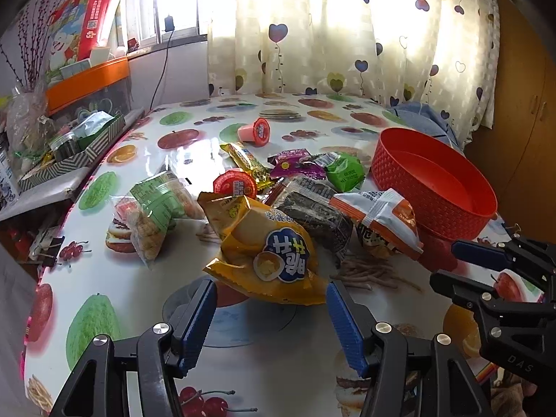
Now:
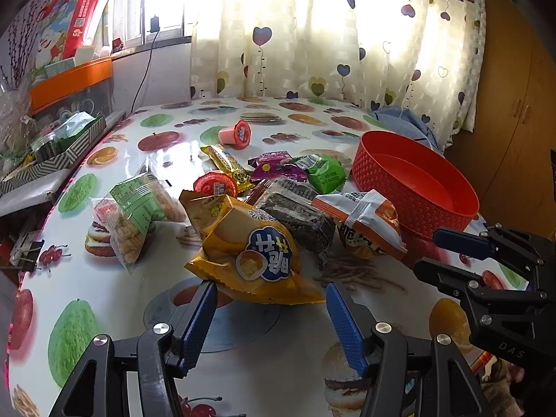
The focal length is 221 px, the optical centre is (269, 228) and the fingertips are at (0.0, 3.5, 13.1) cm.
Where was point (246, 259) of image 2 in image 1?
[263, 260]
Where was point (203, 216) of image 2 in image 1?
[221, 217]
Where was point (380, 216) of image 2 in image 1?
[397, 215]
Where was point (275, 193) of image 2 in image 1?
[293, 192]
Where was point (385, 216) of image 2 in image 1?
[402, 216]
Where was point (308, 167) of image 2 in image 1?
[327, 165]
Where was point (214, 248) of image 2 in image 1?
[232, 249]
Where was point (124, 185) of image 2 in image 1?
[144, 184]
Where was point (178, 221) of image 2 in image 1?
[198, 218]
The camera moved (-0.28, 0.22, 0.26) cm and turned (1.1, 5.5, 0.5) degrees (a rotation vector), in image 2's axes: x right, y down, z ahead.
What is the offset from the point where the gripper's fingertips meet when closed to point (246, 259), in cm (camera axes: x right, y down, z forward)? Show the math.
In image 1: (263, 260)
Lens distortion: small
Without the rotation = (263, 260) rotated by (-1.1, -5.5, -0.5) degrees = (242, 265)
Disparity in y = 265 − 259 = 6 px, too small to triangulate
Estimated depth ≈ 14.0 cm
Right of the camera = (x − centre x) × depth / focal length = (246 − 269) × 14.0 / 221 = -1.5 cm
Down from the camera = (y − centre y) × depth / focal length = (259 − 228) × 14.0 / 221 = 2.0 cm
Offset = (right, down, depth) − fingertips = (-1.5, 2.0, 14.0) − (0.0, 3.5, 13.1) = (-1.5, -1.5, 0.9) cm
Between the fingers? maybe
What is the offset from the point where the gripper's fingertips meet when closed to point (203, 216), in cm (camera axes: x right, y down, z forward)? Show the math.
In image 1: (221, 217)
Lens distortion: small
Without the rotation = (221, 217) rotated by (-1.1, -5.5, -0.5) degrees = (198, 222)
Disparity in y = 222 − 216 = 6 px, too small to triangulate
Estimated depth ≈ 15.3 cm
Right of the camera = (x − centre x) × depth / focal length = (203 − 269) × 15.3 / 221 = -4.6 cm
Down from the camera = (y − centre y) × depth / focal length = (216 − 228) × 15.3 / 221 = -0.8 cm
Offset = (right, down, depth) − fingertips = (-4.6, -0.8, 15.3) − (0.0, 3.5, 13.1) = (-4.6, -4.3, 2.2) cm
Between the fingers? no
